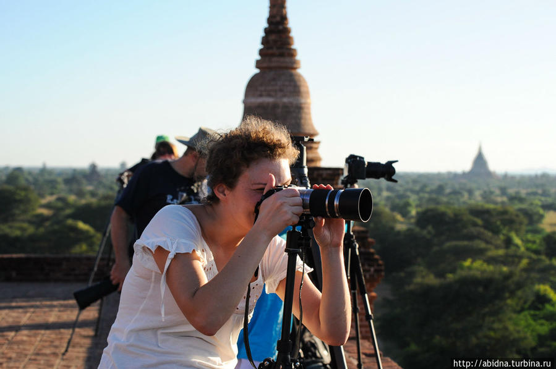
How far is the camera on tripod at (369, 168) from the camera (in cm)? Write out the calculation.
Endpoints: (341, 180), (397, 181)
Actual size ≈ 31.6 cm
Size in the image = √((397 - 341)² + (181 - 180)²) = 56 px
Focal length ≈ 620 px
Depth = focal length · actual size / size in the image = 620 · 31.6 / 56 = 349.9 cm
